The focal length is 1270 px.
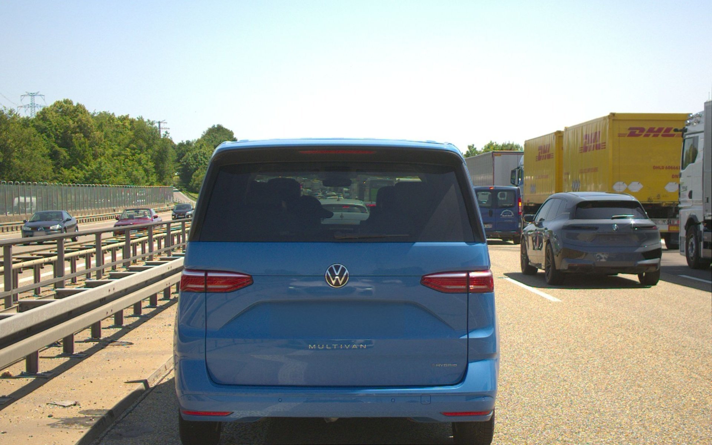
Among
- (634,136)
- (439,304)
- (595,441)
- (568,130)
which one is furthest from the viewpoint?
(568,130)

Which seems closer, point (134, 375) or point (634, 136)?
point (134, 375)

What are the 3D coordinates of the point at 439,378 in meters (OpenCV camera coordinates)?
(0.46, 0.86, 6.87)

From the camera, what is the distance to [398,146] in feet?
24.3

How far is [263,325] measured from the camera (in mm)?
6939

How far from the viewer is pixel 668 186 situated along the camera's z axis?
1478 inches

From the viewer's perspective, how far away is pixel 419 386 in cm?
687

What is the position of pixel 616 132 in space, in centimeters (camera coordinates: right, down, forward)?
(788, -254, 3802)

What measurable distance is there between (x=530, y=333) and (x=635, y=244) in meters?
7.73

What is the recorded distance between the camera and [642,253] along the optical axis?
2198 cm

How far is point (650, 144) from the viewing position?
3752 centimetres

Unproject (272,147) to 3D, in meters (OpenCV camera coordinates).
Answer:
(-0.46, -0.40, 7.25)

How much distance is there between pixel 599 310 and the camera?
59.2ft

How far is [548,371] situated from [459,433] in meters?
4.69

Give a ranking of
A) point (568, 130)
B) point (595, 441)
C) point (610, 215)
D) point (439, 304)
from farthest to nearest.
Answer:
1. point (568, 130)
2. point (610, 215)
3. point (595, 441)
4. point (439, 304)

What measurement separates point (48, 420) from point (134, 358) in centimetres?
331

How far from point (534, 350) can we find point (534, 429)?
4661mm

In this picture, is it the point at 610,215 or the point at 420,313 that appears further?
the point at 610,215

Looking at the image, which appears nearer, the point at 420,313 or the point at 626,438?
the point at 420,313

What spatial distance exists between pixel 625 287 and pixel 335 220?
16.2m

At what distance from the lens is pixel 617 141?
3794cm

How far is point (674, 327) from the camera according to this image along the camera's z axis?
1561 cm

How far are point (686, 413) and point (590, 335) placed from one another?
18.0ft
